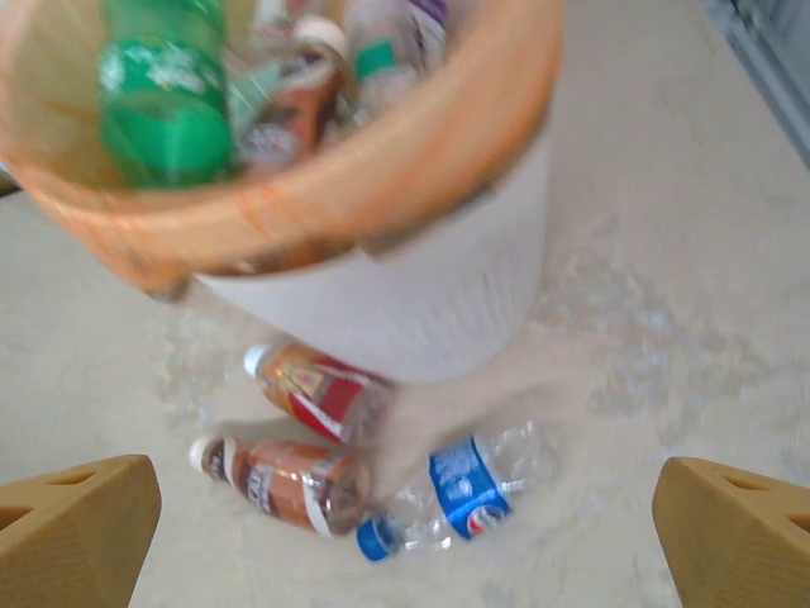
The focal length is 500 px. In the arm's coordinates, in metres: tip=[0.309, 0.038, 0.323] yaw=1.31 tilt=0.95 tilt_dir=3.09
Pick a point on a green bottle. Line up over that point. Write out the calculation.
Green bottle: at (165, 129)
Going straight down, the gripper lands at: (528, 526)
Error right in the image: about -0.127 m
Error up in the image: about 0.162 m
Image right, in the arm's axes = (cos(yaw), sin(yaw)) = (cos(1.31), sin(1.31)) = (0.258, 0.966)
Image up, in the arm's axes = (-sin(yaw), cos(yaw)) = (-0.966, 0.258)
Move = error right * image right + error up * image up = -0.127 * (0.258, 0.966) + 0.162 * (-0.966, 0.258) = (-0.189, -0.081) m
New position = tip + move = (0.309, 0.038) + (-0.189, -0.081) = (0.120, -0.043) m
Distance to move = sqrt((-0.189)^2 + (-0.081)^2) = 0.206 m
Lined up before moving (within 0.02 m)? 0.206 >= 0.02, so no
